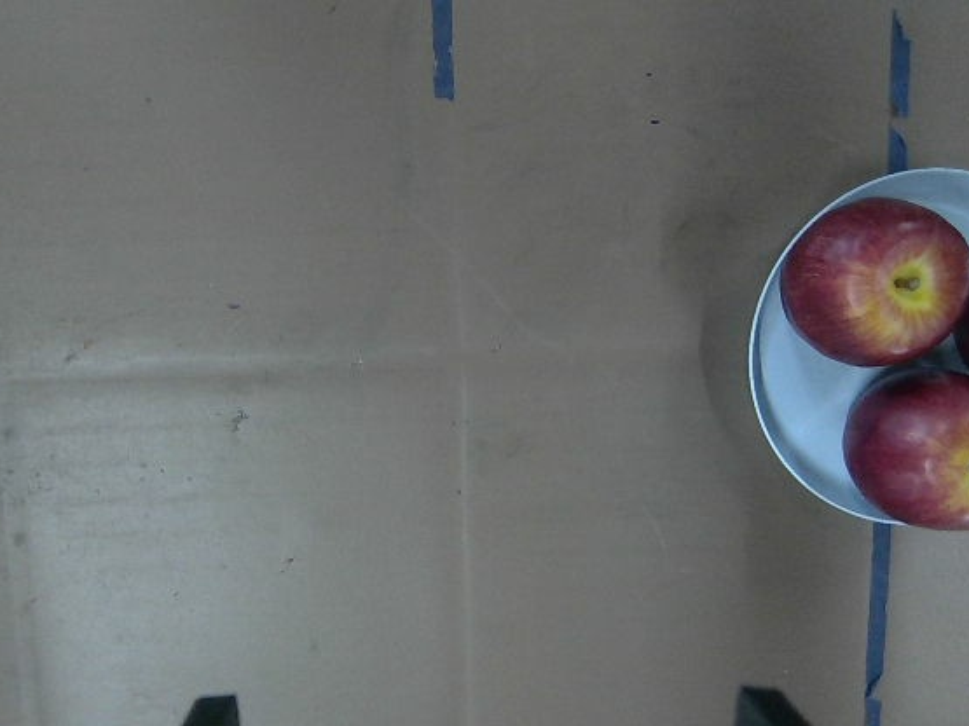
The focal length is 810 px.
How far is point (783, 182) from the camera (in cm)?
42.2
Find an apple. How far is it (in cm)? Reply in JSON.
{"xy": [879, 274], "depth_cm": 36.1}
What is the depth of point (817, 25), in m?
0.41
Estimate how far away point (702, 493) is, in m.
0.44
